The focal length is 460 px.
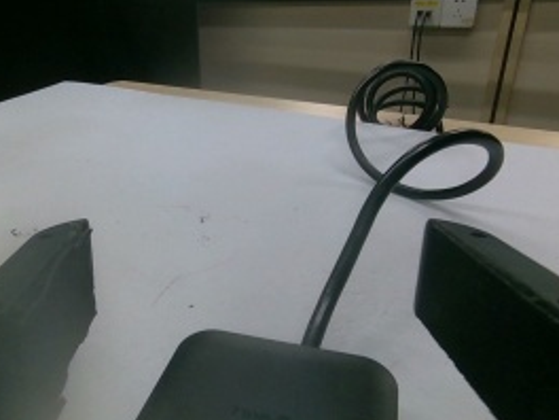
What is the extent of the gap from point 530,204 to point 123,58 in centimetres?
114.4

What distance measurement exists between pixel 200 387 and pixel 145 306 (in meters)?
0.12

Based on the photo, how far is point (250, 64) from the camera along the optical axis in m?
1.78

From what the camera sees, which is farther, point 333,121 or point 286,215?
point 333,121

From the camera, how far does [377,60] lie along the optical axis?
1.55m

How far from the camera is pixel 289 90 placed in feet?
5.75

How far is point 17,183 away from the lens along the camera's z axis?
0.36 m

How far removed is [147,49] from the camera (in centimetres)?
128.5

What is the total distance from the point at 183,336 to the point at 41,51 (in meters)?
1.00

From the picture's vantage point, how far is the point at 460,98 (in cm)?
150.7

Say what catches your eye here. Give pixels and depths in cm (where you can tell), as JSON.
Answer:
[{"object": "block", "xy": [259, 404], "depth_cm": 11.3}, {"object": "cord", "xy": [344, 272]}]

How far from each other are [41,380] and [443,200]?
289mm

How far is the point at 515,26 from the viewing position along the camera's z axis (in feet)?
4.47

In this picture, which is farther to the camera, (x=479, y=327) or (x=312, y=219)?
(x=312, y=219)

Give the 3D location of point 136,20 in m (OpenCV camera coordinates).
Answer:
(-0.394, -0.523, 1.233)

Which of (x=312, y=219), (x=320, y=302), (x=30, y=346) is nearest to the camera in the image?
(x=30, y=346)

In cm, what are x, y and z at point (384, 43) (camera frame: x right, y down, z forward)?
(32.4, -52.5, 152.1)

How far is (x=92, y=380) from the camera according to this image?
0.19 metres
